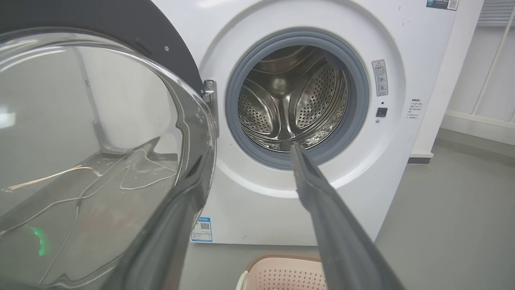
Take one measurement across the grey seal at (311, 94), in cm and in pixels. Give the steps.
Real span ~ 33.7 cm
Edges: (225, 110), (368, 85)
Span in the image = sqrt((368 - 225)**2 + (110 - 85)**2) = 145 px
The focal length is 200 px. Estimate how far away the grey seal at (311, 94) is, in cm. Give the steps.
Depth = focal length * real span / span in the image = 200 * 33.7 / 145 = 46.5 cm
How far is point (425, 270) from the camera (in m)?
0.594
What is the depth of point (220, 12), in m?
0.386
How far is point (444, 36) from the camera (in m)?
0.386
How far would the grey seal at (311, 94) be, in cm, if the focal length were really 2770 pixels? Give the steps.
Depth = focal length * real span / span in the image = 2770 * 33.7 / 145 = 643.8 cm
